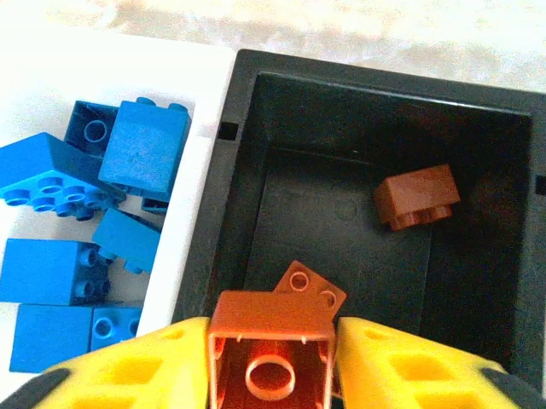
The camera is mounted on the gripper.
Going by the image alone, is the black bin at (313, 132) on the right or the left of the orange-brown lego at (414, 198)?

left

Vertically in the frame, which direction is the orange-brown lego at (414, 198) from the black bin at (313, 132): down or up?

down

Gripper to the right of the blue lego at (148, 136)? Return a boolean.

true

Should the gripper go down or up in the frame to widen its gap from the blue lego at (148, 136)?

down

